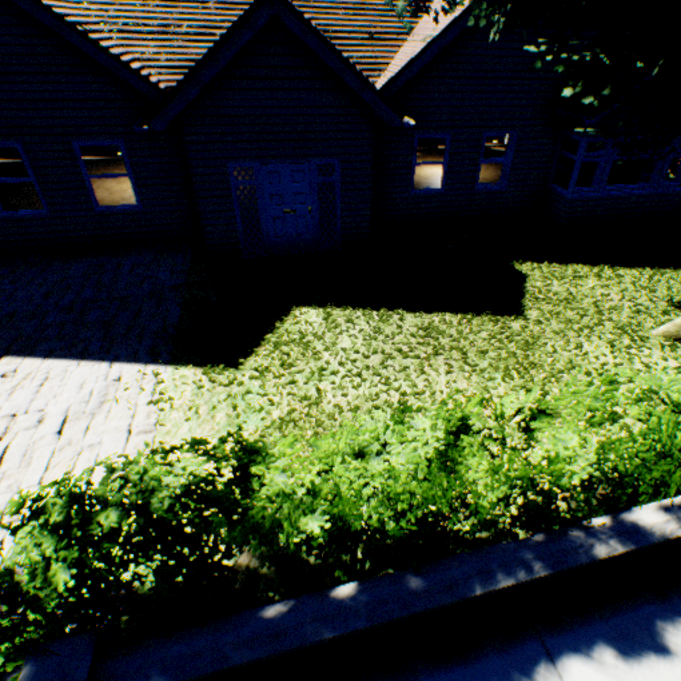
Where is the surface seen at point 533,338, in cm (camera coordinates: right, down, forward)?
(370, -4, 785)

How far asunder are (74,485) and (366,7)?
12444mm

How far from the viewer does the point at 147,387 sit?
7.07m

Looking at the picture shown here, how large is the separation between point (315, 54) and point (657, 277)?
9.38 m

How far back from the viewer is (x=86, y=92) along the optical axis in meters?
9.40

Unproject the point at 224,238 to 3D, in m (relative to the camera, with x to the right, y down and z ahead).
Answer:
(-2.75, -2.49, 10.57)

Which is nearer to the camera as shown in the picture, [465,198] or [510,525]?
[510,525]

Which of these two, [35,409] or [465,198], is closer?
[35,409]

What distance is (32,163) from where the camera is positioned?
10.0 metres

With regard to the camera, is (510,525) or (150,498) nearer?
(150,498)

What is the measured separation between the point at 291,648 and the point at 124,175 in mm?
10481

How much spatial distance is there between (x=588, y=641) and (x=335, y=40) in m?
12.3

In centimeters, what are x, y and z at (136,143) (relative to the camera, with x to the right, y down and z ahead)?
(-461, -453, 1010)

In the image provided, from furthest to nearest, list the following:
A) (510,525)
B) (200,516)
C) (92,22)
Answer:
(92,22), (510,525), (200,516)

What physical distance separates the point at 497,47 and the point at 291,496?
1164 centimetres

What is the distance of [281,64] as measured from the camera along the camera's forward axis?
8668 mm

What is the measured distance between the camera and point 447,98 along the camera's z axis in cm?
1061

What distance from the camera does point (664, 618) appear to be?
13.1 ft

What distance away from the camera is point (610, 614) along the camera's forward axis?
4.05m

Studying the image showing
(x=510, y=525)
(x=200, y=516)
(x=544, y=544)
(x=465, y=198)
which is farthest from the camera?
(x=465, y=198)

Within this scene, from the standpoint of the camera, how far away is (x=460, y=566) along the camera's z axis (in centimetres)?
377

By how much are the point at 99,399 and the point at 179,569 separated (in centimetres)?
456

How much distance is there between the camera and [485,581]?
3.70 meters
